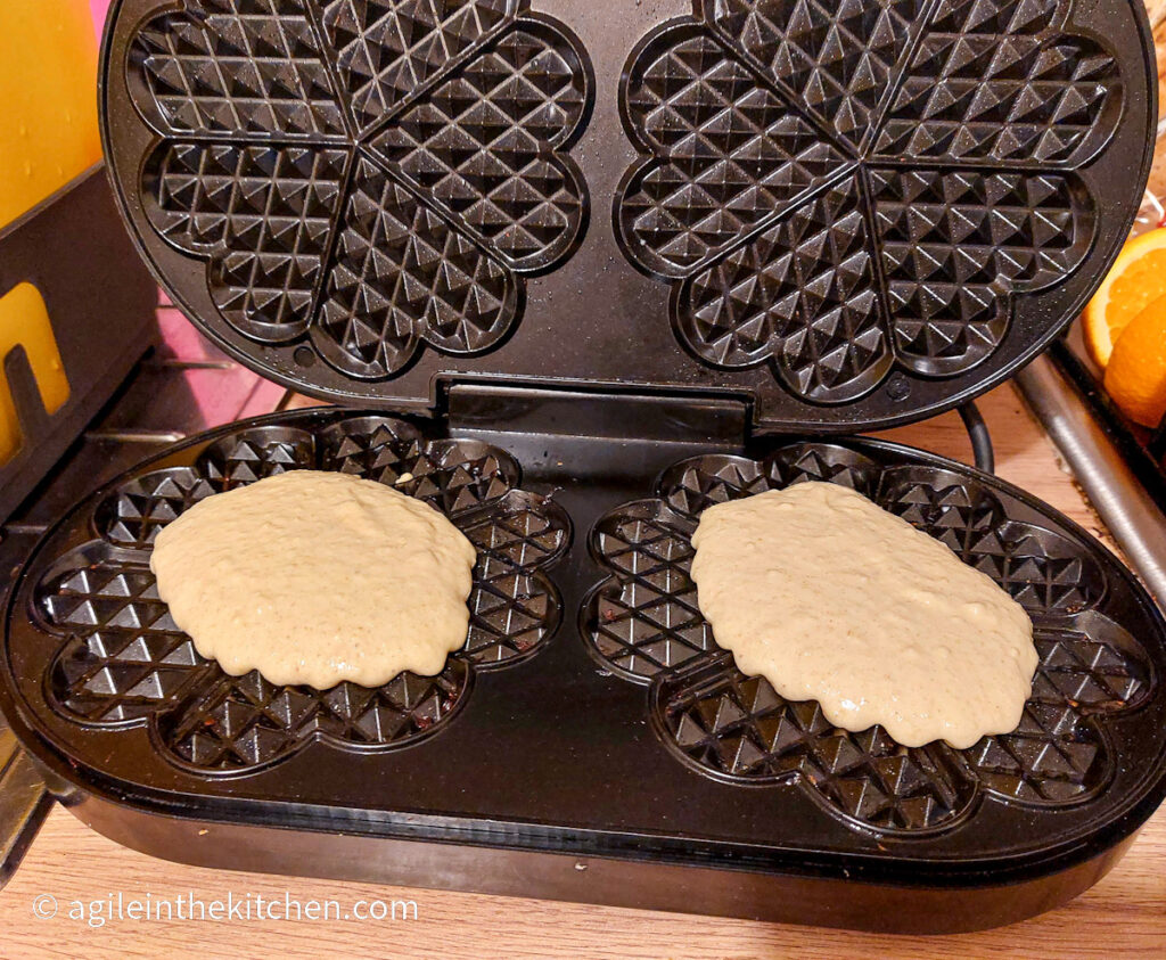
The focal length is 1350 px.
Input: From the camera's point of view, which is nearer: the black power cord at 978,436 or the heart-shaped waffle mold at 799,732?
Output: the heart-shaped waffle mold
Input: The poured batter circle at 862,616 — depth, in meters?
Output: Roughly 0.409 m from the viewpoint.
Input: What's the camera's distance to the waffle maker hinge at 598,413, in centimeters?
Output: It's roughly 47.0 cm from the lens.
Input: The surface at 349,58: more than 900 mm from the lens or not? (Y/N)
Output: N.
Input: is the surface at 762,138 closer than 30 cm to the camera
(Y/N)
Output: N.
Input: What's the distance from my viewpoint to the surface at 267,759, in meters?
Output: Roughly 0.370 m.
